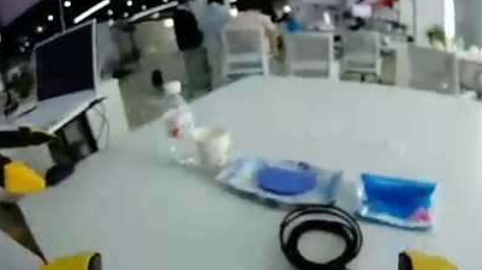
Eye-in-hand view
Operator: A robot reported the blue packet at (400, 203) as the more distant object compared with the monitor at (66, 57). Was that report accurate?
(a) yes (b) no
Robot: b
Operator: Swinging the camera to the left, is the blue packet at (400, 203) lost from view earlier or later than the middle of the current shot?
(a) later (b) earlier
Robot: b
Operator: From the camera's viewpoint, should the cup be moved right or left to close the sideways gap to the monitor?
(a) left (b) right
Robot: a
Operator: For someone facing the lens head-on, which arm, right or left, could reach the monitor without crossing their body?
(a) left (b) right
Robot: b
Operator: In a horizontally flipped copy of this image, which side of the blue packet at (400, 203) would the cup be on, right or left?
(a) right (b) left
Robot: a
